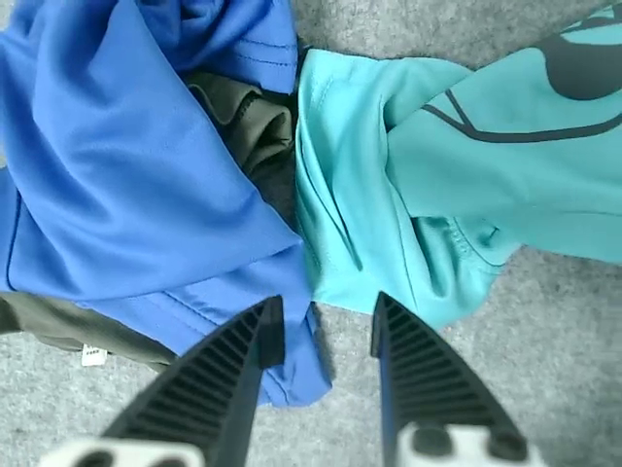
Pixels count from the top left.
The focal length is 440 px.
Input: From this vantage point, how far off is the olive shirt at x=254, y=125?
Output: 19.1 centimetres
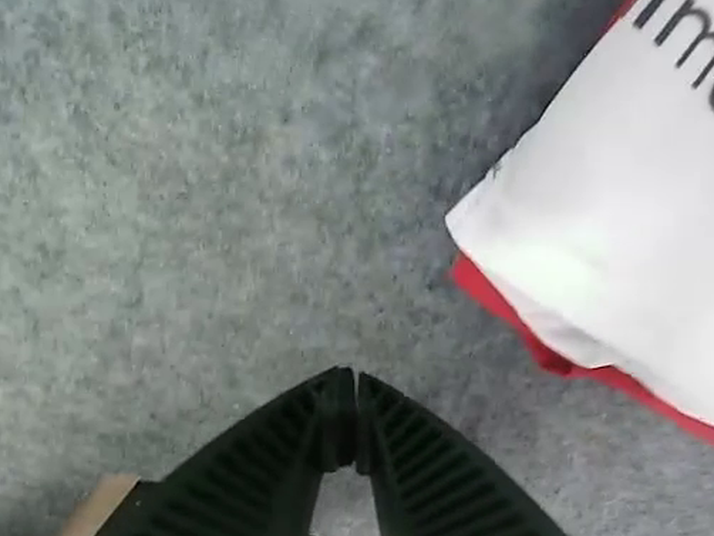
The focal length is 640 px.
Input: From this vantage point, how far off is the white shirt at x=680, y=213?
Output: 16.0 centimetres
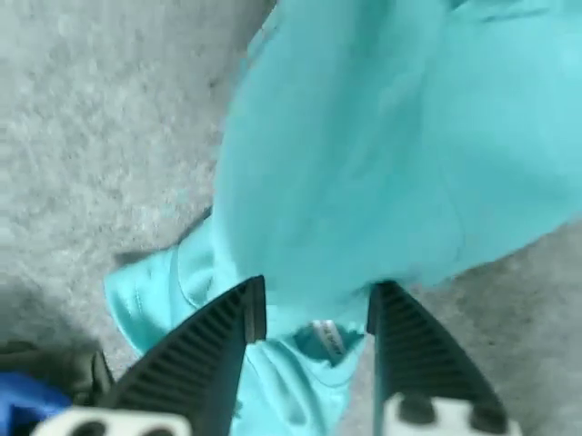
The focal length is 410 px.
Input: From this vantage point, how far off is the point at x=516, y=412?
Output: 23.3 centimetres
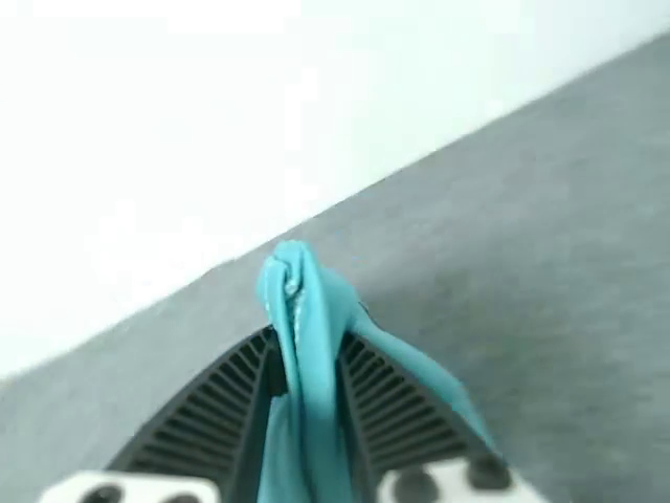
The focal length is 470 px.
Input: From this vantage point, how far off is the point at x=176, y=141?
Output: 41.4 centimetres
